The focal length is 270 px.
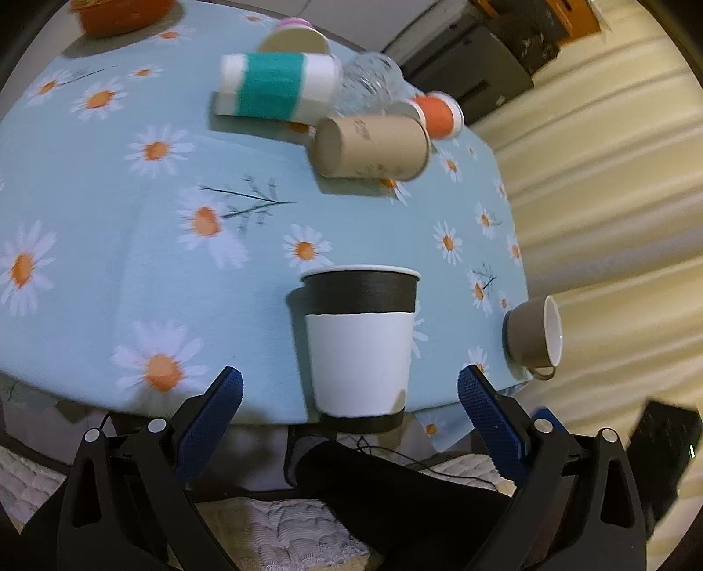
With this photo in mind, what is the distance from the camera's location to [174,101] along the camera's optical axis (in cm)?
14.8

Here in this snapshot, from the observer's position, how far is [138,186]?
0.130m

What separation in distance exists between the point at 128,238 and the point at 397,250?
0.722 feet

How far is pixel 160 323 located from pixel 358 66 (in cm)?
28.0

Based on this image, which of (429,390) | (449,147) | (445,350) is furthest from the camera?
(449,147)

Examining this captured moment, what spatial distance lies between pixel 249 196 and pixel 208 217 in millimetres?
35

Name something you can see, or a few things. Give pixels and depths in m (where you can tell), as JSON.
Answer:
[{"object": "daisy tablecloth", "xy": [110, 184]}, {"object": "clear glass", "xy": [369, 83]}, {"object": "black-and-white paper cup", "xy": [360, 347], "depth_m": 0.139}]

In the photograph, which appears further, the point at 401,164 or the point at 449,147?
the point at 449,147

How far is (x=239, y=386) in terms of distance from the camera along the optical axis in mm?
105

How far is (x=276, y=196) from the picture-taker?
18.9 cm

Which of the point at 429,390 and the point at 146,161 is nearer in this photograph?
the point at 146,161

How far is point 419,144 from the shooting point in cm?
20.6

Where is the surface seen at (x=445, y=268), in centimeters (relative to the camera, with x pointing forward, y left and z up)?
(28.5, -10.2, 2.8)

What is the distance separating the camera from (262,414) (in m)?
0.152

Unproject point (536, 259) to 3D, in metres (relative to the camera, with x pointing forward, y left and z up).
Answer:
(0.794, -0.648, 0.122)

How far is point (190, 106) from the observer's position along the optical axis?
0.157 meters

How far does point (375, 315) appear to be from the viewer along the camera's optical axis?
13.8 cm

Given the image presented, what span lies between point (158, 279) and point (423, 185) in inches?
11.33
